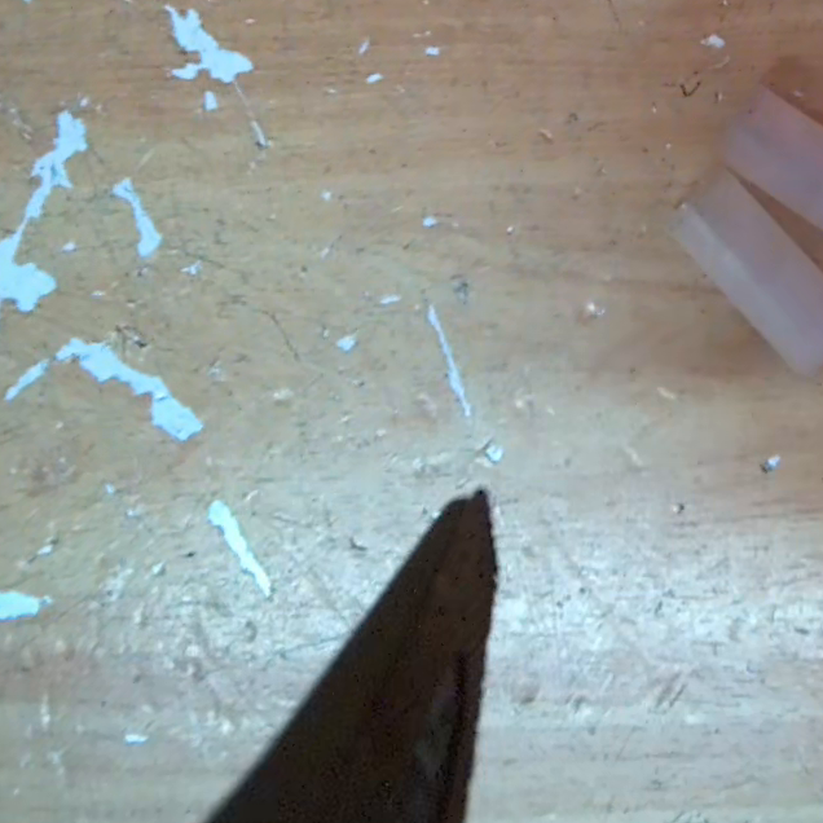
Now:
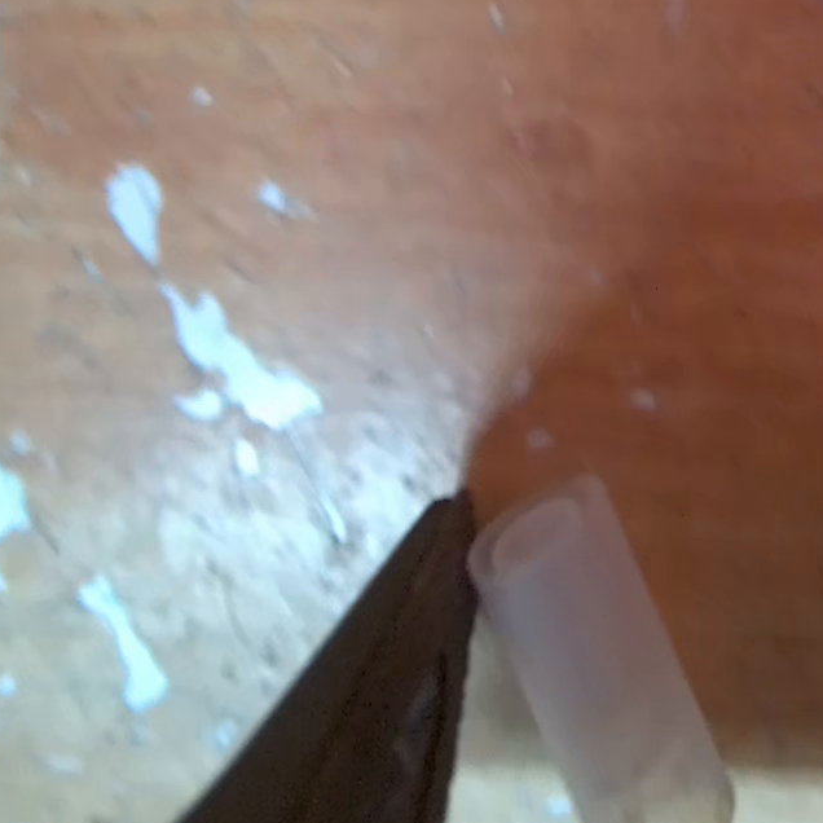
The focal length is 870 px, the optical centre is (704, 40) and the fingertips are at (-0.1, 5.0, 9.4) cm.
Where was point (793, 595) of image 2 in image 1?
[520, 160]
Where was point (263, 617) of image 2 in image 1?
[217, 195]
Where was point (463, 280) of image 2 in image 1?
out of view
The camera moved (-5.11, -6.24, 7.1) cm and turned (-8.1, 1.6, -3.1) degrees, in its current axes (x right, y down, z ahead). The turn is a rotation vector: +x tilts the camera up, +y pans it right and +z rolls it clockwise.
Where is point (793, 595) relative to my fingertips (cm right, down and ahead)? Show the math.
Same point in image 1: (520, 160)
Lens distortion: small
With the camera's turn undone = (520, 160) rotated by (8.1, -1.6, 3.1) degrees = (493, 26)
Shift in y = 26 - 595 = -569 px
Pixels from centre = 26 - 40 = -14 px
Depth = (focal length · move down - pixels from centre · move ahead) / shift = (870 · (-6.24) - (-14) · 7.1) / (-569) = (-5428.8 - (-99.4)) / (-569) = -5329.4 / (-569) = 9.4 cm
Right of the camera ≈ 1.0 cm
Down from the camera ≈ 5.6 cm
Offset = (right, down, depth) - fingertips = (1.0, 5.6, 9.4) - (-0.1, 5.0, 9.4) = (1.1, 0.6, 0.0) cm
Is that point where the fingertips would close? yes
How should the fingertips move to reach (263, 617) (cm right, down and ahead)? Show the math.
Same point in image 1: (217, 195)
Lens distortion: small
With the camera's turn undone = (217, 195) rotated by (8.1, -1.6, 3.1) degrees = (187, 45)
Shift in y = 45 - 617 = -572 px
Pixels from centre = 45 - 40 = 5 px
Depth = (focal length · move down - pixels from centre · move ahead) / shift = (870 · (-6.24) - 5 · 7.1) / (-572) = (-5428.8 - 35.5) / (-572) = -5464.3 / (-572) = 9.6 cm
Right of the camera ≈ -4.9 cm
Down from the camera ≈ 6.0 cm
Offset = (right, down, depth) - fingertips = (-4.9, 6.0, 9.6) - (-0.1, 5.0, 9.4) = (-4.8, 1.0, 0.2) cm
Is that point where the fingertips would close? maybe
